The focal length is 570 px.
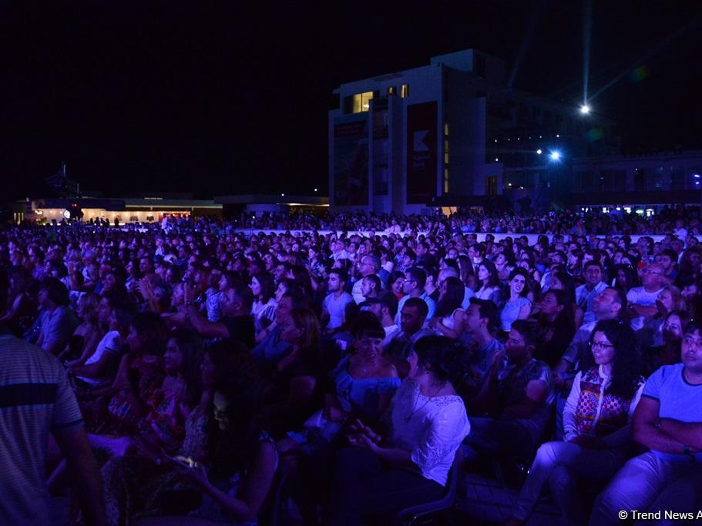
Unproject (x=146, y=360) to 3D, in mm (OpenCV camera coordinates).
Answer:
(-1533, 726, 4258)

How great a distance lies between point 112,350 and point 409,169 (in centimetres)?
4252

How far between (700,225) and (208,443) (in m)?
18.9

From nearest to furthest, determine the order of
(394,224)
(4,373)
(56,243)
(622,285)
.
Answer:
(4,373) < (622,285) < (56,243) < (394,224)

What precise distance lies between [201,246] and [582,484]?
12.3m

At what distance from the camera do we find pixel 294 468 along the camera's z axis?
3.52 metres

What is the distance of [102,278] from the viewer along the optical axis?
919 cm

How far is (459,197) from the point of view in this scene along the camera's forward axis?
36385 mm

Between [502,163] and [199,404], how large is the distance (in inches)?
1737

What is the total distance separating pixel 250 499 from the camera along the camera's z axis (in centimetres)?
268

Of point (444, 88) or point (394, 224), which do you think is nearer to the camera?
point (394, 224)

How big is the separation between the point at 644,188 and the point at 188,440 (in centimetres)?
4802

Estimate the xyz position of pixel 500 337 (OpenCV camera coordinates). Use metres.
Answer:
(1.53, 0.76, 5.86)

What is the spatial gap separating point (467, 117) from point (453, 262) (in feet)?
131

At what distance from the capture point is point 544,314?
19.1 ft

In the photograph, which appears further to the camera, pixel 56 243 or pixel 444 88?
pixel 444 88

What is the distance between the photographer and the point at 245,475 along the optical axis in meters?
2.74

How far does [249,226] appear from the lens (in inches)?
1119

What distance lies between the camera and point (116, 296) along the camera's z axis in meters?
6.05

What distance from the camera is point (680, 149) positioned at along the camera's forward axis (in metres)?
44.2

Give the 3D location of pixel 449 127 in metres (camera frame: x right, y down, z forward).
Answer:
(7.69, -10.58, 44.64)

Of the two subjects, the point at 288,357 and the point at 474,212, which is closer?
the point at 288,357

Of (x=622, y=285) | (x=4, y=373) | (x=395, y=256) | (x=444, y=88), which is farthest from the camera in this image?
(x=444, y=88)
